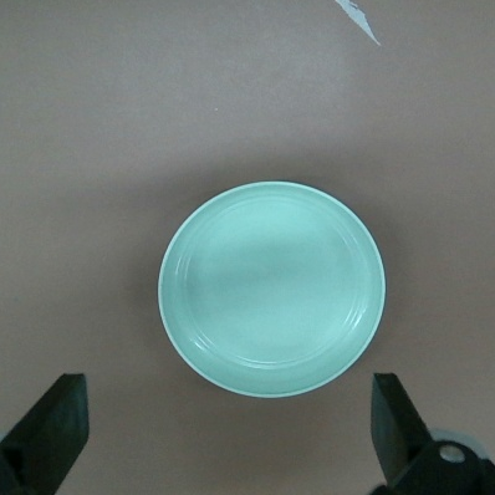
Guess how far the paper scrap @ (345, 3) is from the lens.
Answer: About 40.5 cm from the camera.
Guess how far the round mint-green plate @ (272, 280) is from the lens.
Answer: About 44.1 cm from the camera.
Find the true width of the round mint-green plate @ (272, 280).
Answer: About 19.7 cm, judging by the image.
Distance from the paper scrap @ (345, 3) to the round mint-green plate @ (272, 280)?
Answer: Roughly 24.9 cm in a straight line.
